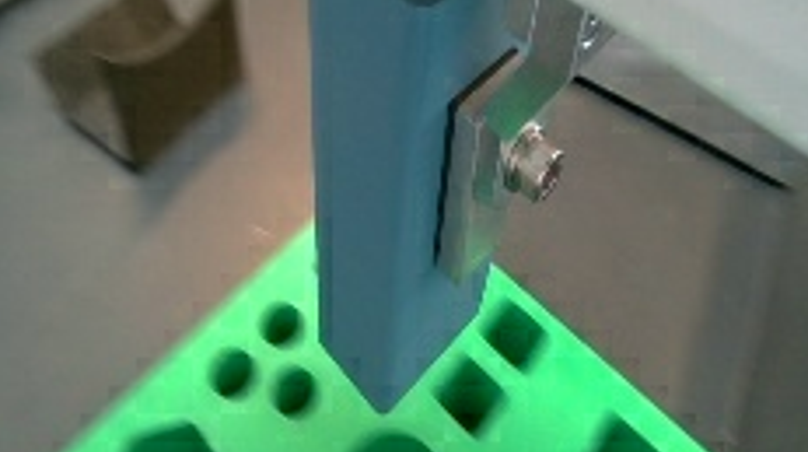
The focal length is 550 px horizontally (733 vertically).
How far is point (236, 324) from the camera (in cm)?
28.5
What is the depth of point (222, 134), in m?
0.43
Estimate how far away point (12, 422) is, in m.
0.31
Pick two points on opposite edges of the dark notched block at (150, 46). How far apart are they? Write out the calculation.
Actual size ≈ 11.1 cm
Edge pixels: (117, 0), (199, 114)
Apparent size = √((199 - 117)² + (114 - 0)²) = 140 px
